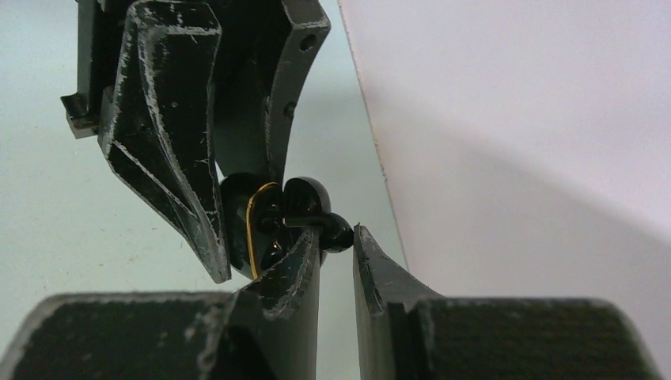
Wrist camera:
range pixel (x=531, y=159) to the earbud near (x=336, y=232)	0.570 meters
nearer item, the earbud near (x=336, y=232) vs pixel (x=152, y=222)	the earbud near (x=336, y=232)
pixel (x=633, y=239) distance to camera	0.535 meters
depth to pixel (x=599, y=123)	0.522 meters
pixel (x=555, y=219) distance from viewpoint	0.595 meters
pixel (x=566, y=56) depth	0.525 meters
